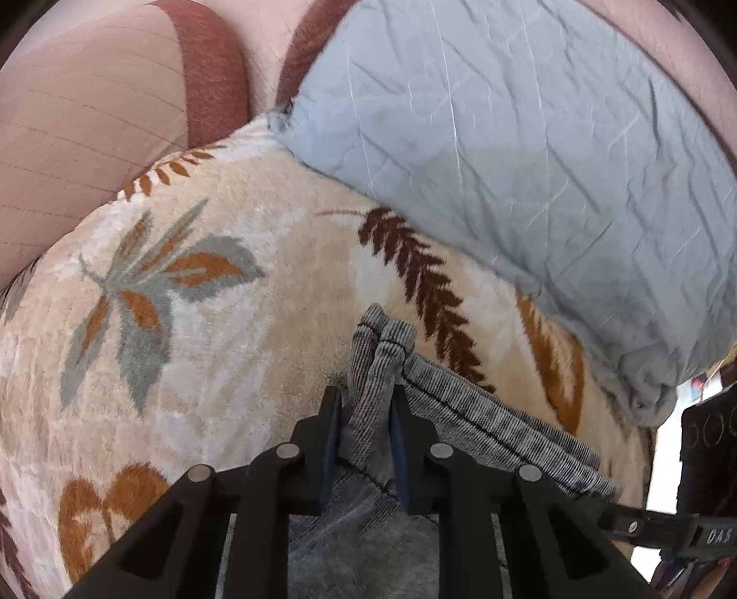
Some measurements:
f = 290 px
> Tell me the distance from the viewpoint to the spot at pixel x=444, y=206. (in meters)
Maybe 0.254m.
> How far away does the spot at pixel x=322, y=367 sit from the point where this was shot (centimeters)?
Close to 16.0cm.
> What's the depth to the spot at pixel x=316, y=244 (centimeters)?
Roughly 21.2cm.
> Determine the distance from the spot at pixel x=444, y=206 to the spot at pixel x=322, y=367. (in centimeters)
My estimate is 18.2cm.
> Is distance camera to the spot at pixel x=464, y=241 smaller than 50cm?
yes
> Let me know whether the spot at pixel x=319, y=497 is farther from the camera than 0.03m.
yes
